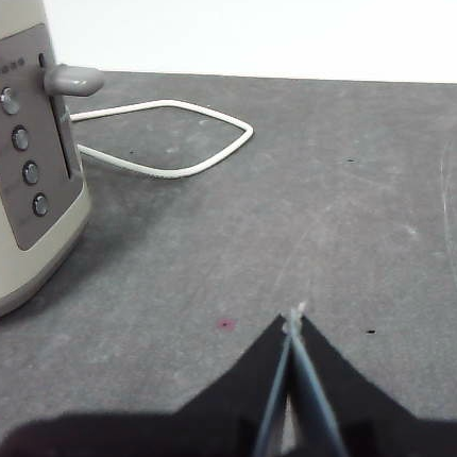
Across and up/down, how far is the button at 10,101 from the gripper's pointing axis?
The gripper should go 6 inches to the left and 2 inches up.

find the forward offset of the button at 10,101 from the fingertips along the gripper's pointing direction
Something like 6 inches.

